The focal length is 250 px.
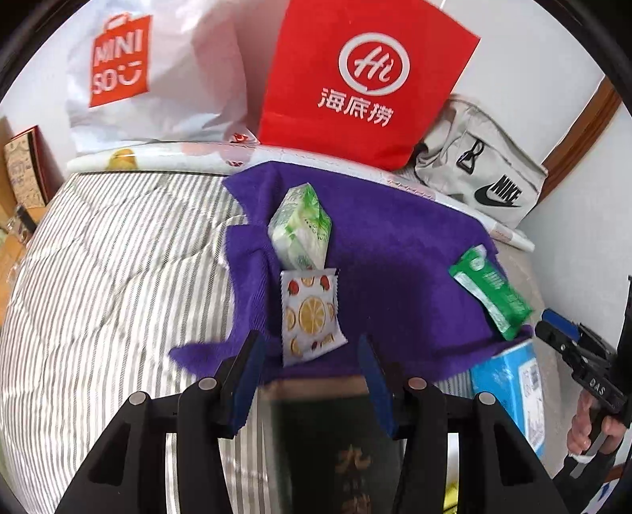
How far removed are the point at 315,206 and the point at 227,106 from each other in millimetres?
172

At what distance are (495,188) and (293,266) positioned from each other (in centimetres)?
38.5

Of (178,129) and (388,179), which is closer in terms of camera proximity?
(178,129)

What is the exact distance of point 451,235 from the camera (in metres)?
0.31

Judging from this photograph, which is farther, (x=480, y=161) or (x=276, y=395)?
(x=480, y=161)

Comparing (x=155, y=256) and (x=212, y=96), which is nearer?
(x=155, y=256)

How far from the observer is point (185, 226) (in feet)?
0.69

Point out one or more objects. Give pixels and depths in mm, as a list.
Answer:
- green tissue pack [301, 228]: 180 mm
- fruit-print sachet [310, 314]: 170 mm
- purple towel [396, 257]: 265 mm

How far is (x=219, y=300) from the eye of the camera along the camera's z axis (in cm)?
18.6

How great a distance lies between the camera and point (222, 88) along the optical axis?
0.693 feet

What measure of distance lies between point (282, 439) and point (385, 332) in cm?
14.0

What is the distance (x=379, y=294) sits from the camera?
9.04 inches

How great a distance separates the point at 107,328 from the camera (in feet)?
0.46

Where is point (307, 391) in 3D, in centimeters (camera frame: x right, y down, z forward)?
(-0.4, 6.9, 11.3)

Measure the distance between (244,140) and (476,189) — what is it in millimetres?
367

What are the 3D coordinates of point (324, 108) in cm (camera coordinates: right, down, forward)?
(1.2, -18.8, 26.9)

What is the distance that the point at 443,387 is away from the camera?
200 millimetres

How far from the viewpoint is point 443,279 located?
271mm
